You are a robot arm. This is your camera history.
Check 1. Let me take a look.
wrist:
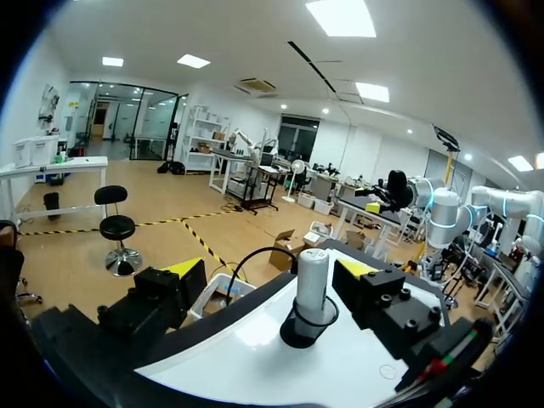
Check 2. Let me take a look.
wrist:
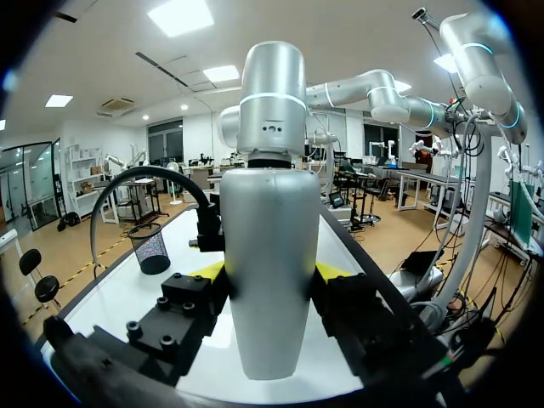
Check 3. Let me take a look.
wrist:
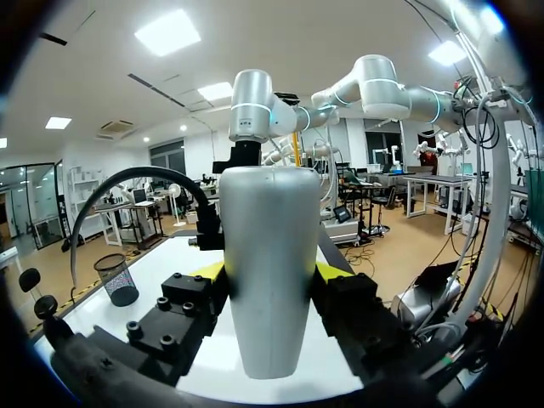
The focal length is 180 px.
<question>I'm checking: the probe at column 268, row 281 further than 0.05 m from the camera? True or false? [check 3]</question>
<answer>True.</answer>
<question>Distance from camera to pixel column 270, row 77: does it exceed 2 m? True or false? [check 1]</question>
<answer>True.</answer>
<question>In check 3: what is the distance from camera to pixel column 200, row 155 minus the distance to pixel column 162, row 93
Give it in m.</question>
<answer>Depth difference is 2.93 m.</answer>
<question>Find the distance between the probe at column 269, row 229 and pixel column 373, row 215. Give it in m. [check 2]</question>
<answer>3.05 m or so.</answer>
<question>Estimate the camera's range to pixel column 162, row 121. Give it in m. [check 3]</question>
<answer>Its depth is about 3.57 m.</answer>
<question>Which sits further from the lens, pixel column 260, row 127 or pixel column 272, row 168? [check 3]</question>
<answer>The more distant is pixel column 260, row 127.</answer>
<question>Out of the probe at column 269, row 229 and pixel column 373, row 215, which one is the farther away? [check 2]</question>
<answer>Pixel column 373, row 215 is the farther one.</answer>
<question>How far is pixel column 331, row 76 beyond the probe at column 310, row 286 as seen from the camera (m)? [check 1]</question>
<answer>Pixel column 331, row 76 is 2.20 m farther back.</answer>
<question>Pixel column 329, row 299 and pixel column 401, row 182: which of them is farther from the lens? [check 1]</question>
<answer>It would be pixel column 401, row 182.</answer>
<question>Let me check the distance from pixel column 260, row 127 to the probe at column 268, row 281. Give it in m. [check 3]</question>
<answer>The distance is about 0.36 m.</answer>
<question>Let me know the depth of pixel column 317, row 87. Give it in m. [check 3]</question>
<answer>About 3.06 m.</answer>
